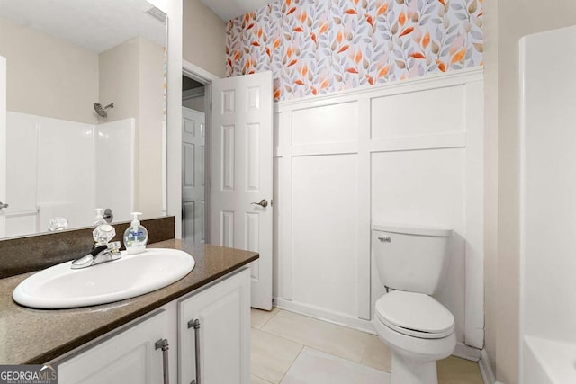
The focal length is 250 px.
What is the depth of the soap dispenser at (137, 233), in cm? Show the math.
Edge pixels: (135, 211), (135, 254)
Real span: about 17.3 cm
Span in pixels = 254 - 211 = 43 px
Depth = focal length * real span / span in pixels = 250 * 17.3 / 43 = 100.6 cm
